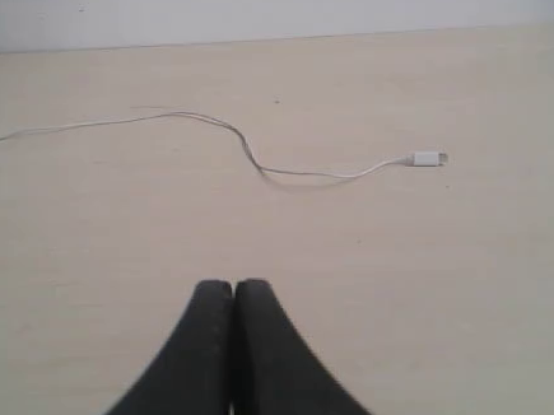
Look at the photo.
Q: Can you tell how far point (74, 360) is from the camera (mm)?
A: roughly 338 mm
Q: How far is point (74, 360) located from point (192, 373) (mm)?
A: roughly 278 mm
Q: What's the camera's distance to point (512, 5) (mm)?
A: roughly 712 mm
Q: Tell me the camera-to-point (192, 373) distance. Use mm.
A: roughly 85 mm
